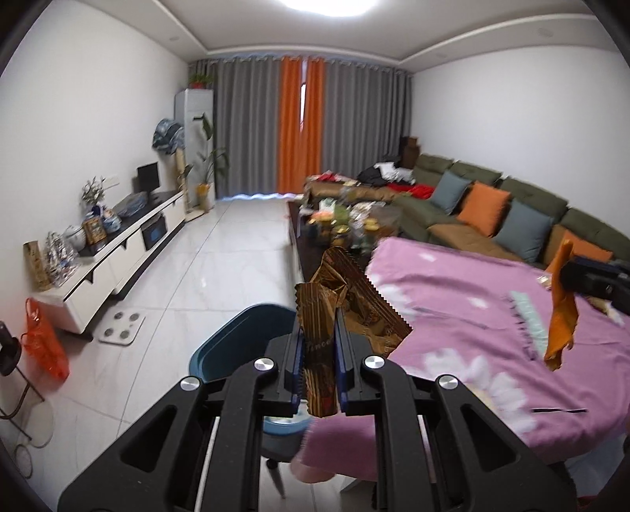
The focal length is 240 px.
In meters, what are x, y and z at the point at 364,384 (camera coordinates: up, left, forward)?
(-0.043, -0.016, 0.071)

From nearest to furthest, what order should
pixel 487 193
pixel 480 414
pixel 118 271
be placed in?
pixel 480 414
pixel 118 271
pixel 487 193

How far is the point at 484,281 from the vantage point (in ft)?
1.41

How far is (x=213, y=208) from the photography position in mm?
3158

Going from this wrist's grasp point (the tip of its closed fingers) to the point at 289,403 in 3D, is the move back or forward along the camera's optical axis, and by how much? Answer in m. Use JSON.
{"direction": "back", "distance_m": 0.067}

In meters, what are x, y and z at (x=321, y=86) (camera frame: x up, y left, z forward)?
(2.468, -0.090, 2.945)

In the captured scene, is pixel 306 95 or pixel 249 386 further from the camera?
pixel 306 95

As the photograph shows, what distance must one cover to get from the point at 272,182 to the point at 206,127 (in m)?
1.34

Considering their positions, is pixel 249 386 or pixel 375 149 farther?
pixel 375 149

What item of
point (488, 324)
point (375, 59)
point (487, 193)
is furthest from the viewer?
point (375, 59)

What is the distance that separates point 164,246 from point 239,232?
2.625 feet

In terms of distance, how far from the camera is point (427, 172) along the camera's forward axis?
2.66m

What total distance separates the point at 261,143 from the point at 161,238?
2.14 metres

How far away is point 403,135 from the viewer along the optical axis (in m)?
3.38

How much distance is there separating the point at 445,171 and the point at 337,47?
7.500 feet

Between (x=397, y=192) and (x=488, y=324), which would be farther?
(x=397, y=192)

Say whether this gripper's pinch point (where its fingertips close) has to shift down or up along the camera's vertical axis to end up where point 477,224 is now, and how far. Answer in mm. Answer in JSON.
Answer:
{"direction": "up", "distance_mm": 287}

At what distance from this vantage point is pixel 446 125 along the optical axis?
2.49m

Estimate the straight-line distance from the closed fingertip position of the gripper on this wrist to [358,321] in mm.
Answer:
27

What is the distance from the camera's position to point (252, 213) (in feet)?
9.78

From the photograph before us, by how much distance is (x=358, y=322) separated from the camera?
0.14 meters

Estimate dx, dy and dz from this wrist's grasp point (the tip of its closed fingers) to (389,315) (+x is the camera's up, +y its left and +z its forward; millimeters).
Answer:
(-3, -46, 11)

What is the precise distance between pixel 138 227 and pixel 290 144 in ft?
8.24

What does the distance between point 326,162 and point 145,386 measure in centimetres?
351.4

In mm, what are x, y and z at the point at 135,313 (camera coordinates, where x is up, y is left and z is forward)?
(-378, 1152, 1200)

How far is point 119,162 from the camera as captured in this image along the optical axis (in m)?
1.49

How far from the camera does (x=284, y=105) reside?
9.936 ft
